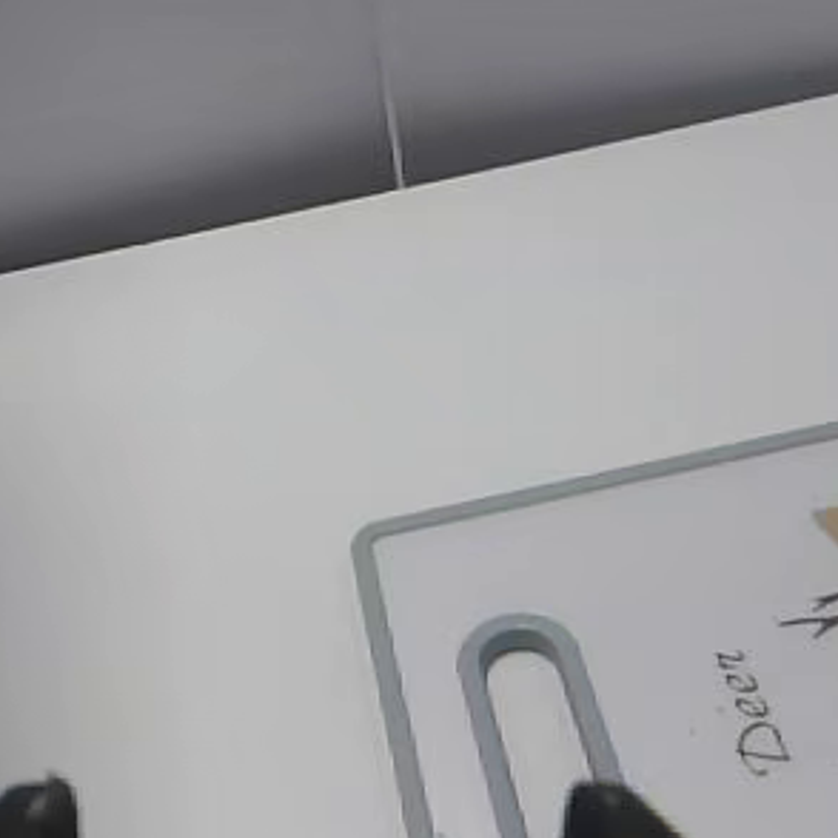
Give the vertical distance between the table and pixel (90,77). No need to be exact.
Its height is 0.07 m.
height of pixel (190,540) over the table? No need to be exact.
Its height is 0.00 m.
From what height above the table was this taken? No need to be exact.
It's 0.37 m up.
